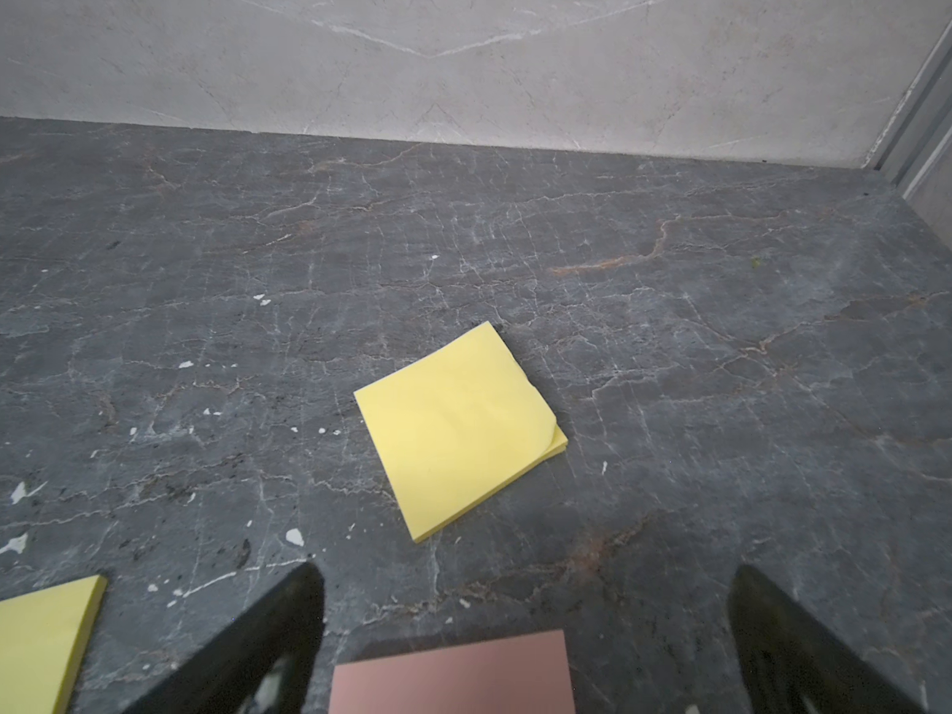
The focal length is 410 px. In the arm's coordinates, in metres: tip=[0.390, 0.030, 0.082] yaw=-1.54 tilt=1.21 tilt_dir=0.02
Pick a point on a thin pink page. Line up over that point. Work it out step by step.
Thin pink page: at (499, 676)
Spot straight below the gripper: (529, 641)
Gap right in the picture ≈ -0.010 m
Gap up in the picture ≈ -0.010 m
Picture right, in the arm's axes = (cos(yaw), sin(yaw)) = (cos(-1.54), sin(-1.54)) = (0.031, -1.000)
Picture up, in the arm's axes = (-sin(yaw), cos(yaw)) = (1.000, 0.031)
Move = gap right × picture right + gap up × picture up = -0.010 × (0.031, -1.000) + (-0.010) × (1.000, 0.031) = (-0.010, 0.010) m
Goal = tip + move = (0.390, 0.030) + (-0.010, 0.010) = (0.380, 0.040) m
Distance to move = √((-0.010)² + 0.010²) = 0.014 m
Lined up before moving (within 0.02 m)? 0.014 < 0.02, so yes
